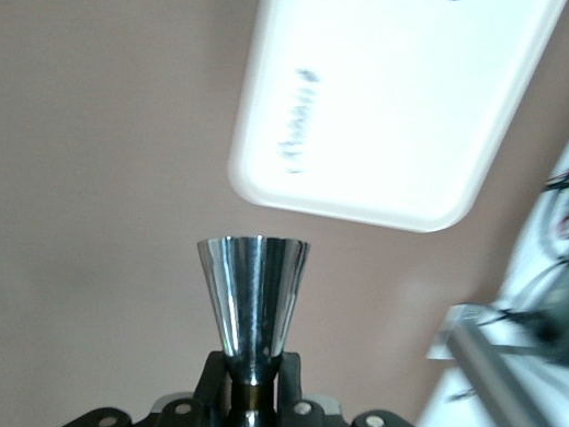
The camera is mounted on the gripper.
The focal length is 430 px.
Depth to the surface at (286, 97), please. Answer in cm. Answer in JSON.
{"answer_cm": 35.1}
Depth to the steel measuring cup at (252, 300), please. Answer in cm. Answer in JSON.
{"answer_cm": 13.3}
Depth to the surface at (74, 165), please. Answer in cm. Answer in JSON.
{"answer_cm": 35.6}
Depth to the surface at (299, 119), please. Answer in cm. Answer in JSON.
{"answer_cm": 36.0}
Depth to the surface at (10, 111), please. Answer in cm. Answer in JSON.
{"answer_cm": 33.2}
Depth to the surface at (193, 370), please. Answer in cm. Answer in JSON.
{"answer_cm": 46.7}
